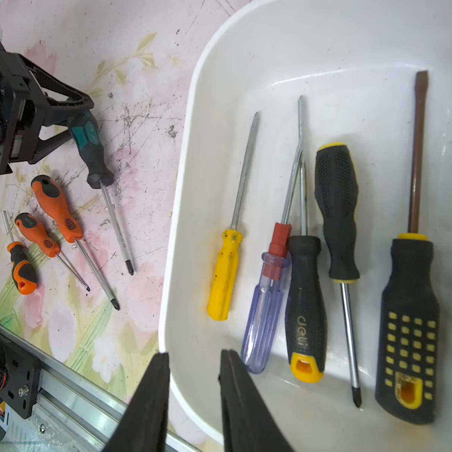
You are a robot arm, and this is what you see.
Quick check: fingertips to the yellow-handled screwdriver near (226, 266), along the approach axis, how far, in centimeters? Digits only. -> 10.3
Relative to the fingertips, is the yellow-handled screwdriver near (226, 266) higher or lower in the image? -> Higher.
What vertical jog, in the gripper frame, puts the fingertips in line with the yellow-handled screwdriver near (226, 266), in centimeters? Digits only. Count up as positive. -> -3.2
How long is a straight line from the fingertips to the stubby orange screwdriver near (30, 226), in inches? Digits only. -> 13.0
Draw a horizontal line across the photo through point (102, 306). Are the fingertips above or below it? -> Below.
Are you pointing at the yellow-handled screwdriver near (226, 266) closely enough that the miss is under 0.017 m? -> No.
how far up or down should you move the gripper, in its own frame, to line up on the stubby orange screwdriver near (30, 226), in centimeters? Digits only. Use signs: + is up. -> -7.1
